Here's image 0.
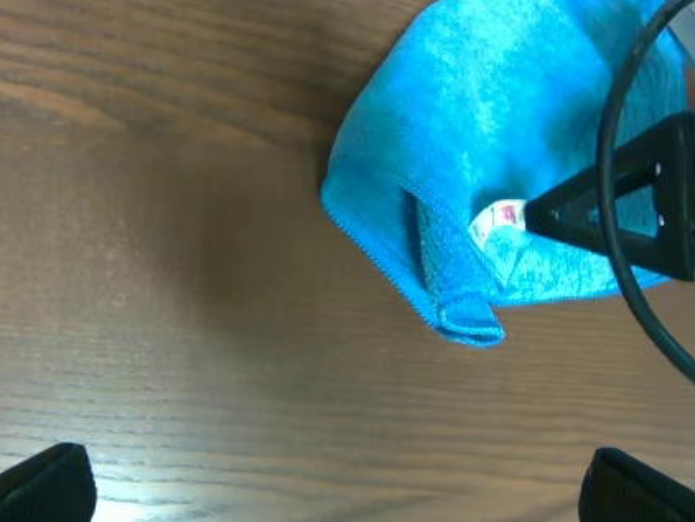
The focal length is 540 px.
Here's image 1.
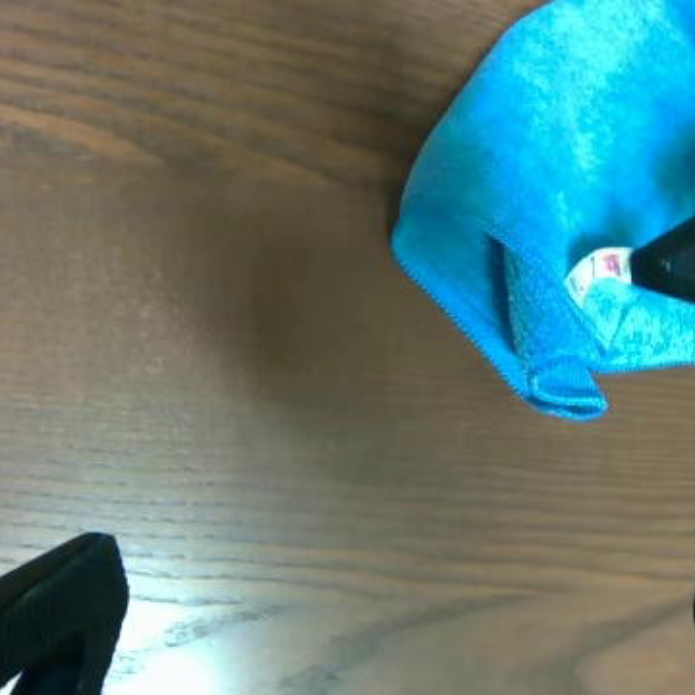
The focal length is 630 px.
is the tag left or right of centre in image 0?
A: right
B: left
A

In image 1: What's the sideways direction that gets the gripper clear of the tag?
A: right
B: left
B

